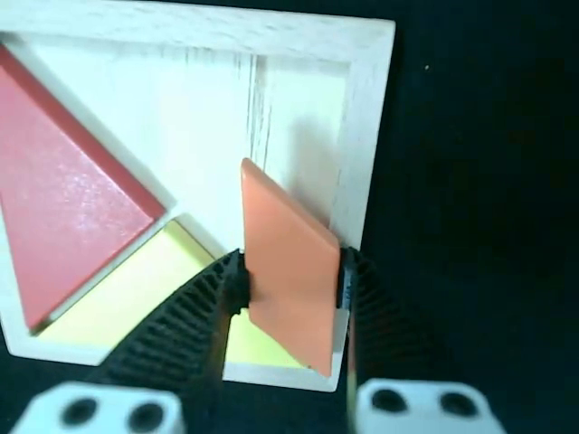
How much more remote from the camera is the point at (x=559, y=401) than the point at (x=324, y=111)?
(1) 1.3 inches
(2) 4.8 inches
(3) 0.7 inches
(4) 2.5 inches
(1)
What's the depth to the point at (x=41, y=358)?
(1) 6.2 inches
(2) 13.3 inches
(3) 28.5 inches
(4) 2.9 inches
(1)
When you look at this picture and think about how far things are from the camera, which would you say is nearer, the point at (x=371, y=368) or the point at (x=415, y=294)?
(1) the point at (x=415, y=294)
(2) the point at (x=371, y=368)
(2)
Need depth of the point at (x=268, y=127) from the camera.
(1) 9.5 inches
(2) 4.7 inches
(2)
